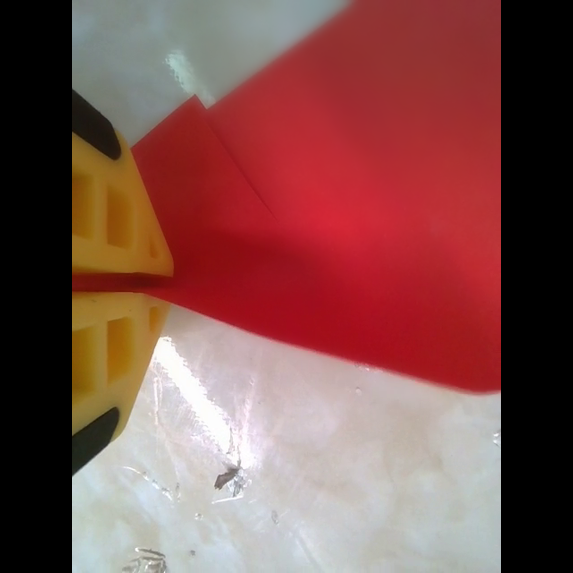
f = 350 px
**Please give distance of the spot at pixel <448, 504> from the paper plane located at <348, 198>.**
9cm

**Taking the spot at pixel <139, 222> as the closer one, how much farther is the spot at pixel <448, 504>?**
3cm

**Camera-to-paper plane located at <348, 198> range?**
9cm

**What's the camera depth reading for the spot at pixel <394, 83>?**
8cm

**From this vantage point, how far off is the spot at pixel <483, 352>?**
9cm

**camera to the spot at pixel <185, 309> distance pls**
10cm

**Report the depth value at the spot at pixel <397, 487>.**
10cm

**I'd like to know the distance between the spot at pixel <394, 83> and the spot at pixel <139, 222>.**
7cm

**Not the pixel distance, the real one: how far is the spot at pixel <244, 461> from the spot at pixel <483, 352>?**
7cm

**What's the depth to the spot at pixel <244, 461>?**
10cm

